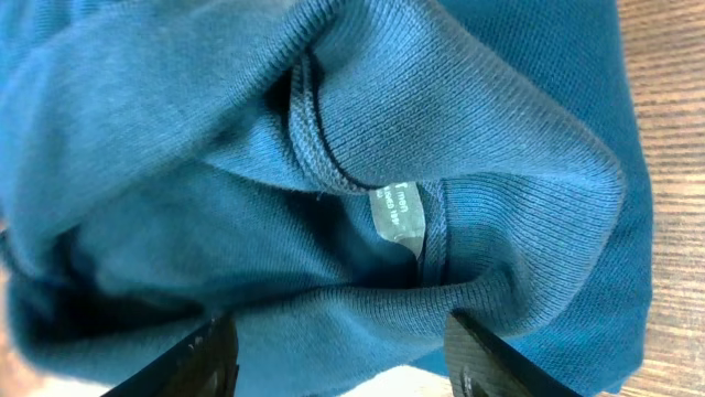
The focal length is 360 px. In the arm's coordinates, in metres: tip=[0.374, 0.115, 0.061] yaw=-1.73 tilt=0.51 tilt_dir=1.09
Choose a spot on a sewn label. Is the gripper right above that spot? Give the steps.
Sewn label: pixel (399, 210)
Going straight down, the gripper lands at: (377, 295)
Offset right in the picture ≈ 0.001 m
Offset up in the picture ≈ 0.024 m
Picture right, in the arm's axes = (cos(yaw), sin(yaw)) = (cos(-1.73), sin(-1.73)) = (-0.159, -0.987)
Picture up, in the arm's axes = (-sin(yaw), cos(yaw)) = (0.987, -0.159)
Move = offset right × picture right + offset up × picture up = 0.001 × (-0.159, -0.987) + 0.024 × (0.987, -0.159) = (0.024, -0.005) m
Target = tip + move = (0.374, 0.115) + (0.024, -0.005) = (0.398, 0.110) m
Length of the move = √(0.024² + (-0.005)²) = 0.025 m
Lined up (within 0.02 m)? 0.025 ≥ 0.02, so no
